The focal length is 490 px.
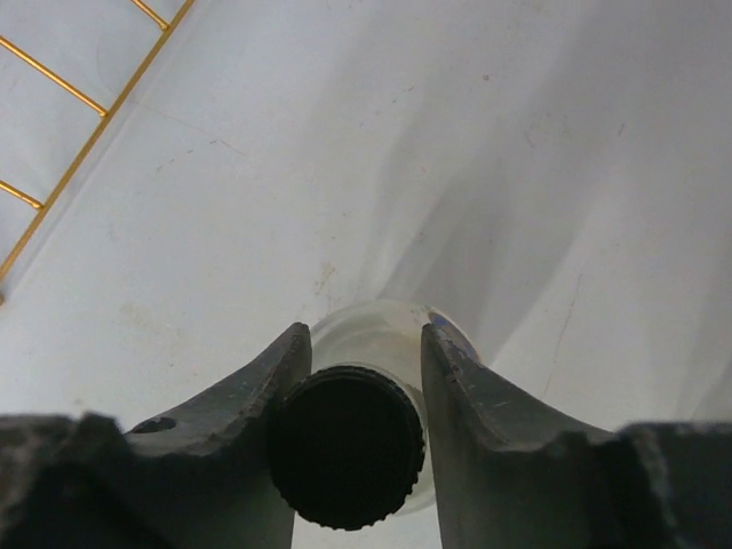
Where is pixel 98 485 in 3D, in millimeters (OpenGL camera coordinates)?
(-22, -18, -41)

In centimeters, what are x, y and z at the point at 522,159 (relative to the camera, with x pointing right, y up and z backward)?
(11.2, 8.3, -35.4)

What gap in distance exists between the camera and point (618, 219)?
0.340 m

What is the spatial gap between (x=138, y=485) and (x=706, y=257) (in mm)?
379

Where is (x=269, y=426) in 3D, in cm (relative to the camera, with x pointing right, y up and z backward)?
(-1.8, -2.8, -9.0)

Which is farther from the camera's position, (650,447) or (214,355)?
(214,355)

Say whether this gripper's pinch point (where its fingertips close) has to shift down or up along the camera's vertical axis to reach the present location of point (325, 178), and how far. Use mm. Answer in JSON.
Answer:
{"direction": "up", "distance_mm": 89}

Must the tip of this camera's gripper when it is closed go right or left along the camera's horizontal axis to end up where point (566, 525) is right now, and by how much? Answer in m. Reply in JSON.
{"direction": "right", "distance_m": 0.019}

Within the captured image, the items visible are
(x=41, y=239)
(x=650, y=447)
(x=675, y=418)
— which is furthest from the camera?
(x=41, y=239)

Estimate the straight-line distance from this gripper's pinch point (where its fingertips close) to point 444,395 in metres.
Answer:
0.057

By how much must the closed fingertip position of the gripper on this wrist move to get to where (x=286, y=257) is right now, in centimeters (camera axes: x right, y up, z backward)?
(-5.7, 3.0, -20.6)

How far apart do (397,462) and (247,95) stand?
0.359 meters

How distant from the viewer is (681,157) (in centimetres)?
34.4

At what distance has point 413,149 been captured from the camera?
0.363m

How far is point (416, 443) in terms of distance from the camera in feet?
0.284

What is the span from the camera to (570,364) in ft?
1.063

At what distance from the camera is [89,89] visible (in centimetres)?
39.8

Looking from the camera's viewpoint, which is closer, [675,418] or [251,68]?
[675,418]

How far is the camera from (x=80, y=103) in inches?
15.61

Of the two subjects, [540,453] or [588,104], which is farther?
[588,104]

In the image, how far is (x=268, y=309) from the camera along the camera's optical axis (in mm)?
350

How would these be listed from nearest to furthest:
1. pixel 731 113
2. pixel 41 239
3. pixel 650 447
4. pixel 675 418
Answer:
pixel 650 447 → pixel 675 418 → pixel 731 113 → pixel 41 239

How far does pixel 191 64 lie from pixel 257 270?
181 mm

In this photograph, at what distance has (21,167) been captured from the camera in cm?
39.0

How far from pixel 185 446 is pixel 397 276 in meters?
0.290

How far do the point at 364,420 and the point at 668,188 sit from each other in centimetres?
34.1

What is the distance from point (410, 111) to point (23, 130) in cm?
31.3
